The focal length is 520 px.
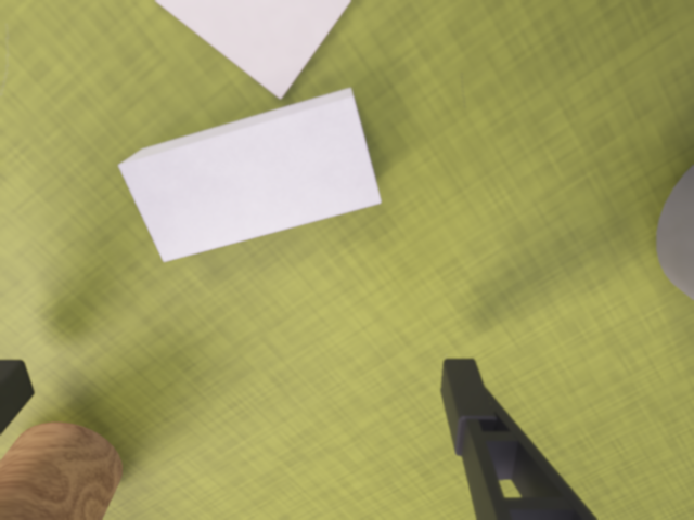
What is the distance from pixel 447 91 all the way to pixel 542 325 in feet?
0.236

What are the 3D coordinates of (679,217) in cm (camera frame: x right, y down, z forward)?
(8.1, -1.0, 12.8)

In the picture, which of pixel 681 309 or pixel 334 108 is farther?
pixel 681 309

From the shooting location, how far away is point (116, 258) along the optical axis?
13.8 cm

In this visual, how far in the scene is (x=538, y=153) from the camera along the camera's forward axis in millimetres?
128

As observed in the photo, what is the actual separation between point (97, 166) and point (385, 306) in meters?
0.082

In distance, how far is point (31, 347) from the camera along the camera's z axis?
148mm

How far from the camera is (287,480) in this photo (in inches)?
6.77

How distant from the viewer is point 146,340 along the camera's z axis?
0.148 meters

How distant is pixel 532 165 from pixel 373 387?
0.077m

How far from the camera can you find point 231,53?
11.5 centimetres

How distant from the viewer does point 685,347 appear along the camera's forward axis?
0.153 m

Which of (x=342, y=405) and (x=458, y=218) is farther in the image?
(x=342, y=405)

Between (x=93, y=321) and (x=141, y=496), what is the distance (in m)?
0.068

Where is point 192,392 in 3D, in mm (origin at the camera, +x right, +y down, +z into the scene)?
(-46, 40, 156)

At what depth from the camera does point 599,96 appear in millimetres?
123

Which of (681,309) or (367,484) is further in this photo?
(367,484)
